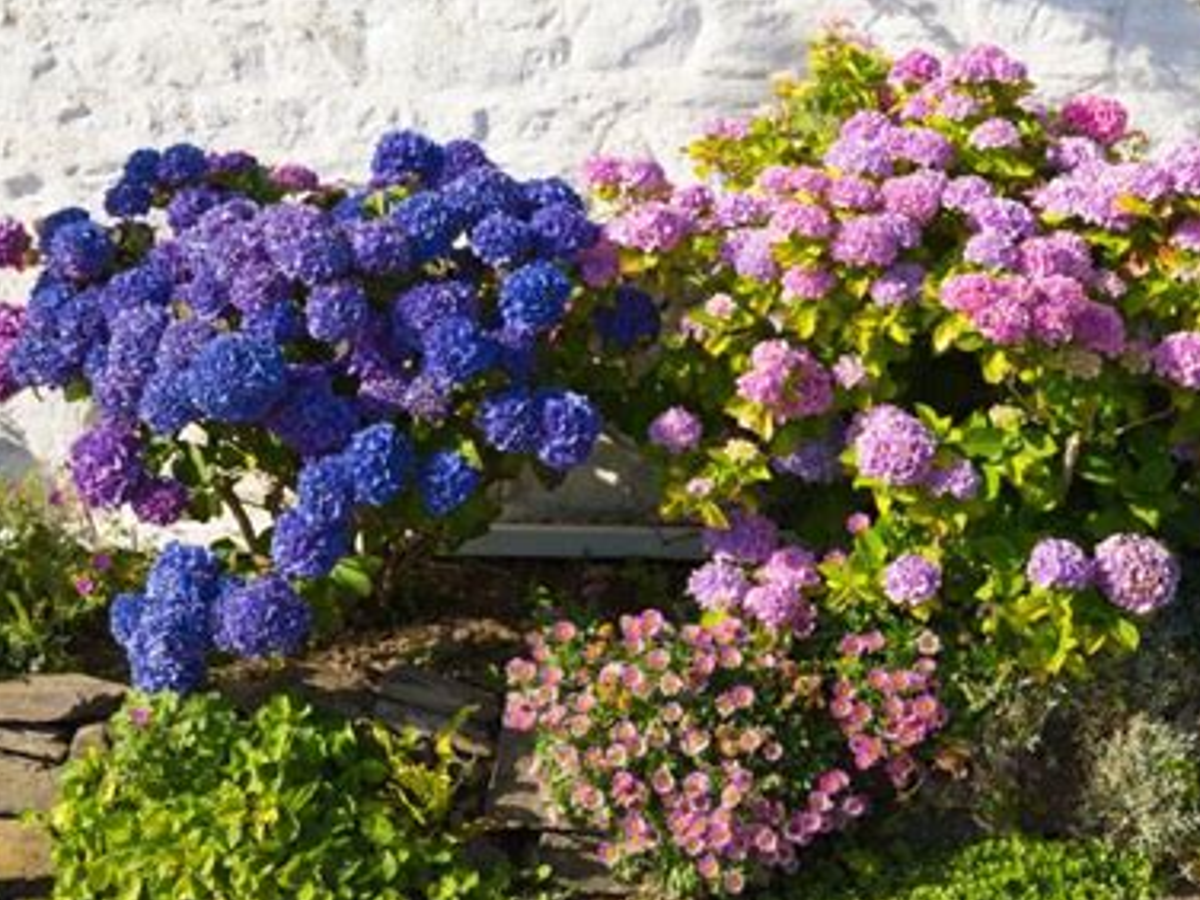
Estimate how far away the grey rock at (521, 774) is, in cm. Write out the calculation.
Edge pixels: (503, 728), (533, 829)
True size ≈ 24.8 cm
Size in pixels = √((533 − 503)² + (829 − 728)²) = 105 px
Focal length ≈ 1700 px
Distance from the camera = focal length × true size / size in pixels = 1700 × 24.8 / 105 = 401.5 cm
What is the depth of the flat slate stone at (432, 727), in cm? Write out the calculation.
Edge pixels: (374, 702), (492, 743)
True size ≈ 30.7 cm
Size in pixels = √((492 − 374)² + (743 − 702)²) = 125 px
Distance from the camera = focal length × true size / size in pixels = 1700 × 30.7 / 125 = 417.5 cm
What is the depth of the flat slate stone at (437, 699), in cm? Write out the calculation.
Edge pixels: (377, 682), (500, 710)
True size ≈ 31.7 cm
Size in pixels = √((500 − 377)² + (710 − 682)²) = 126 px
Distance from the camera = focal length × true size / size in pixels = 1700 × 31.7 / 126 = 427.7 cm
